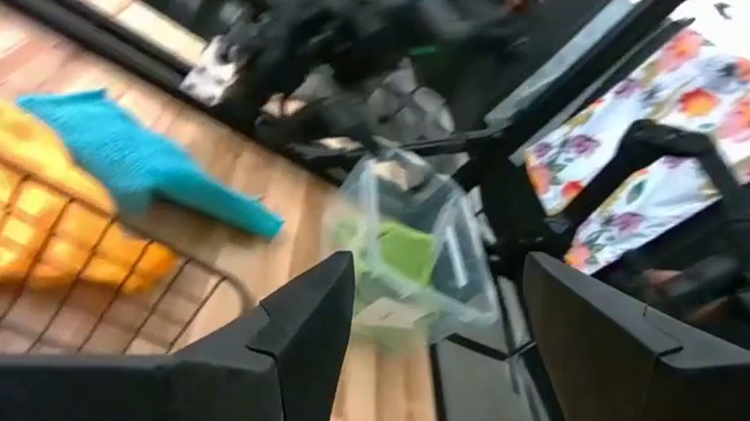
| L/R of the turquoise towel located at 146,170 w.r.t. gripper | Left. |
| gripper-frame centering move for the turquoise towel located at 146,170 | 27.4cm to the left, then 6.1cm down. |
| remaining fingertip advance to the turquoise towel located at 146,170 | 31.2cm. |
